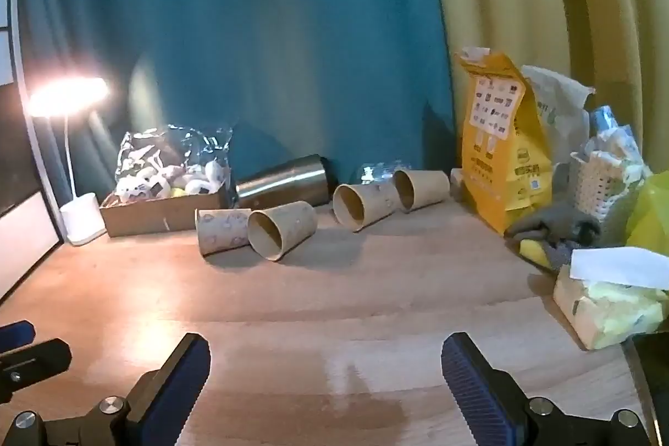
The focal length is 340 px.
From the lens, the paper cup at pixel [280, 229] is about 0.43 metres away.
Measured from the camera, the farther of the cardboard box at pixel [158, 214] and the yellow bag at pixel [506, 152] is the cardboard box.
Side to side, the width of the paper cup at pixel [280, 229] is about 0.06 metres.
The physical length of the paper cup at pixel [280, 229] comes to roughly 0.10 metres.
